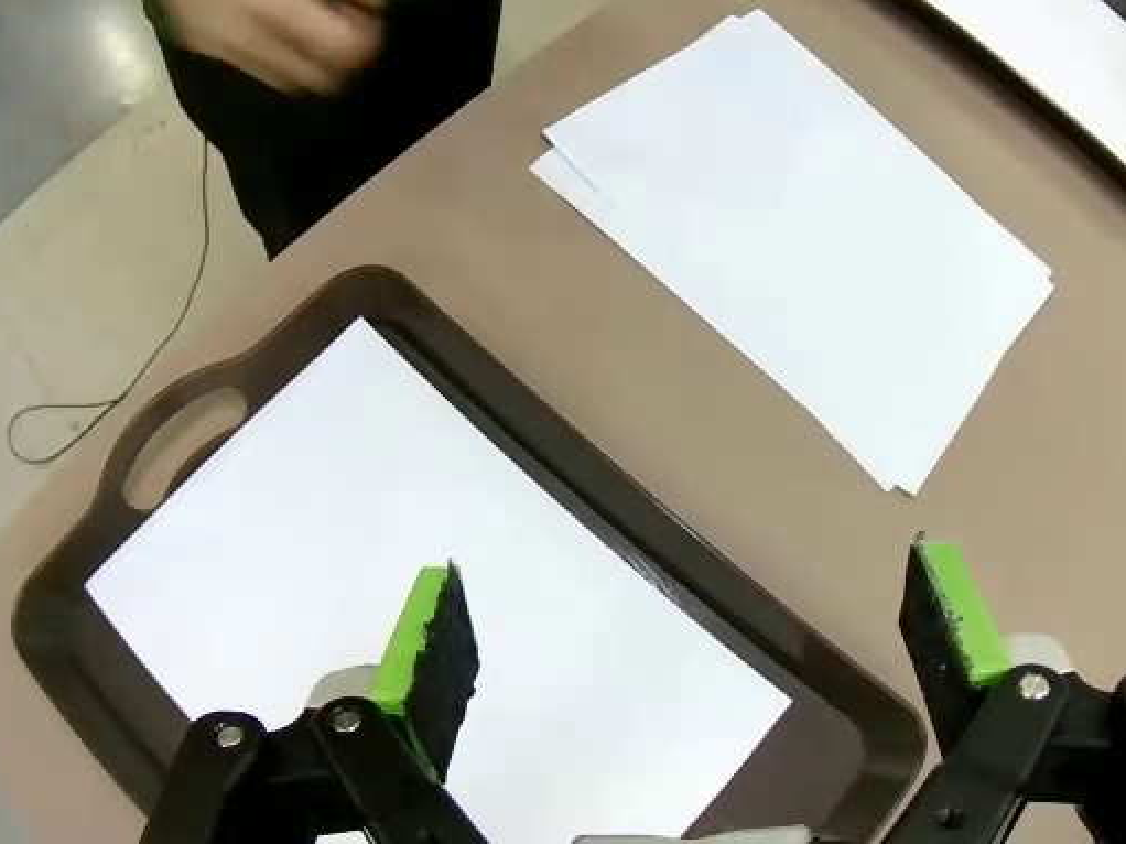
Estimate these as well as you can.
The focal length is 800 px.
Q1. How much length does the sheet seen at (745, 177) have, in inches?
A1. 11.9 in

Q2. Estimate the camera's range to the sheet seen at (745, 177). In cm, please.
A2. 49.6 cm

